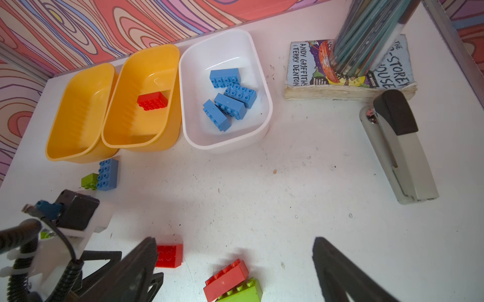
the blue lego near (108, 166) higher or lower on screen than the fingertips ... higher
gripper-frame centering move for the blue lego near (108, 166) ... left 27.9 cm; down 11.8 cm
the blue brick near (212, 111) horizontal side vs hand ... left
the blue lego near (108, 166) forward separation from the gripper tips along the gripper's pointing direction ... 27.3 cm
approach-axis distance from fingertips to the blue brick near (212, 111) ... 27.9 cm
